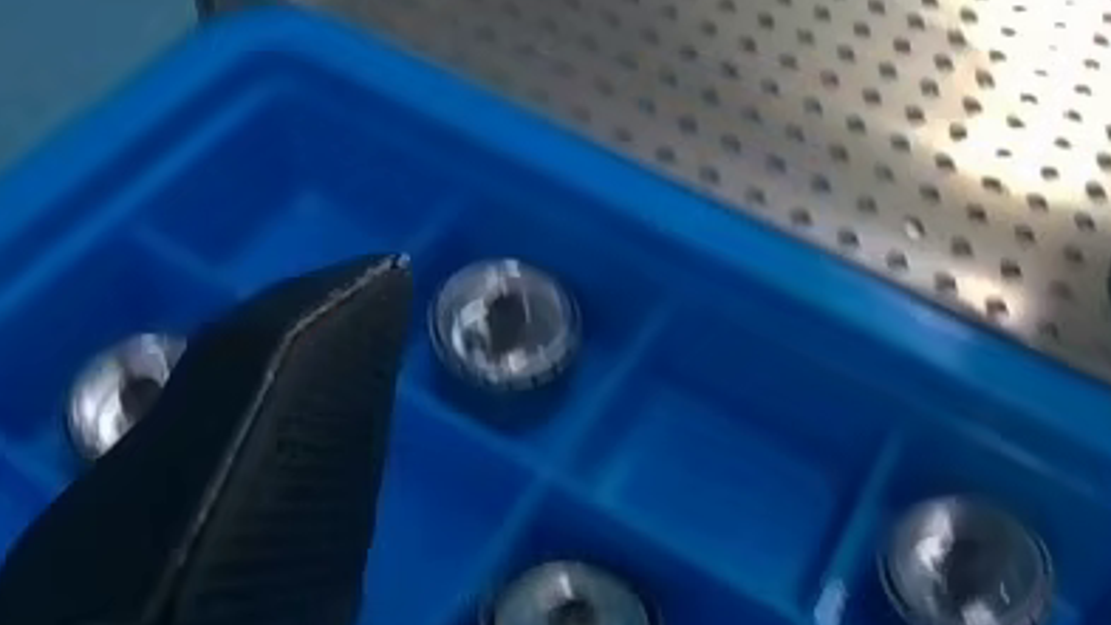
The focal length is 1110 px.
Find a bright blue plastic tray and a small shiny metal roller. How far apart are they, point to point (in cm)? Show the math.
Bright blue plastic tray: pixel (767, 397), depth: about 24.7 cm
Small shiny metal roller: pixel (120, 383), depth: about 22.8 cm
Gap in the image plane: about 13.6 cm
Depth gap = 24.7 - 22.8 = 1.9 cm
Total distance = sqrt(gap in the image plane^2 + depth gap^2) = sqrt(13.6^2 + 1.9^2) = 13.7 cm
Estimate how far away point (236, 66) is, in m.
0.259
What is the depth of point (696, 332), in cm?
24.6
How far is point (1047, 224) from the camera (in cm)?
32.6
